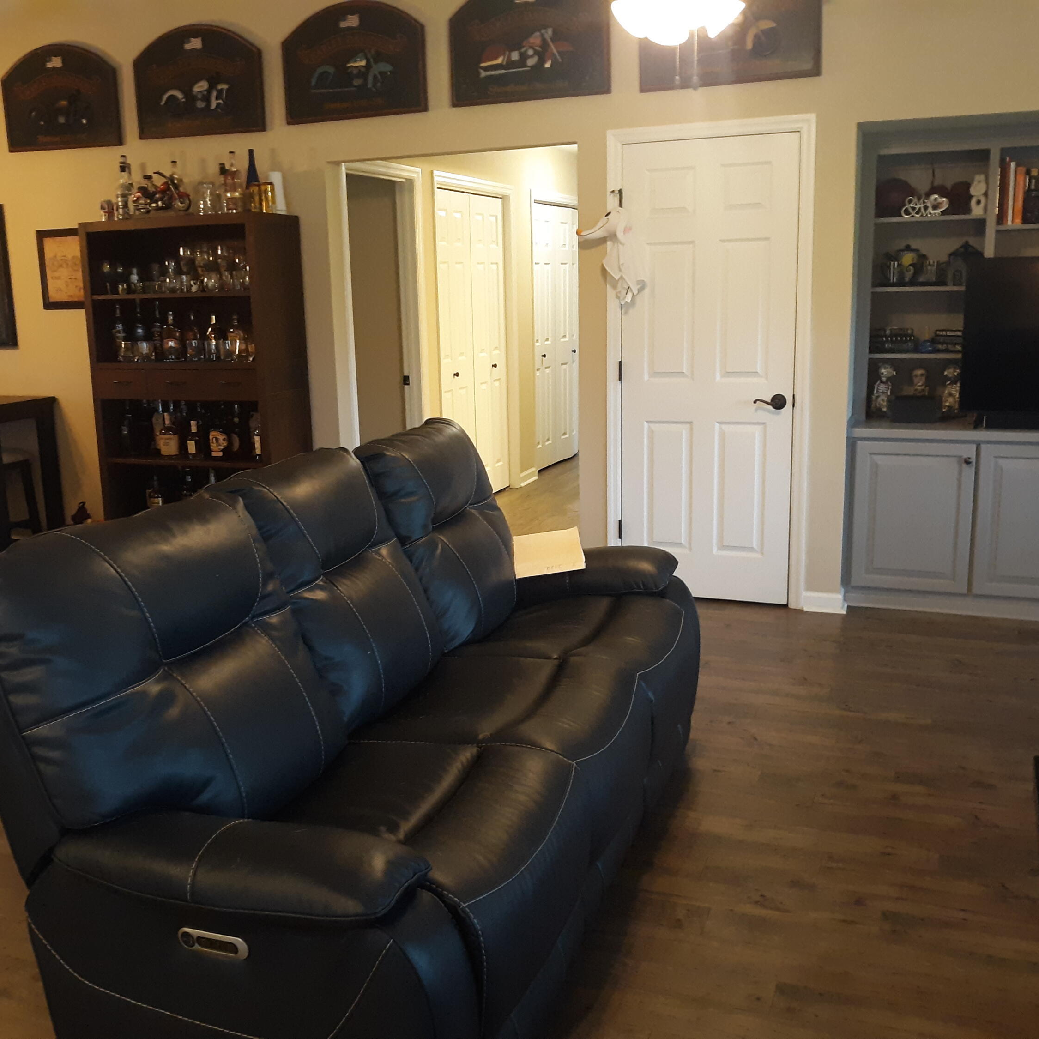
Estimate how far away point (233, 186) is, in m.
5.24
